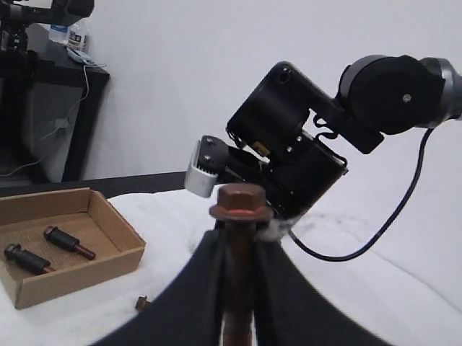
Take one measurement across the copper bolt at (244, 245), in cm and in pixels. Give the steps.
Physical span ≈ 4.1 cm
Opposite edges: (238, 183), (251, 315)
Apparent span = sqrt((251 - 238)^2 + (315 - 183)^2) = 133 px
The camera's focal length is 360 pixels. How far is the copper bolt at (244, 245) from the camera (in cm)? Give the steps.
Depth = focal length * physical span / apparent span = 360 * 4.1 / 133 = 11.1 cm
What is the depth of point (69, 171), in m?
1.547
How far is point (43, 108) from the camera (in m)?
1.714
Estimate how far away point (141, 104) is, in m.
1.274
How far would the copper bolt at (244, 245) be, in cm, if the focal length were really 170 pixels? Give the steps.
Depth = focal length * physical span / apparent span = 170 * 4.1 / 133 = 5.2 cm
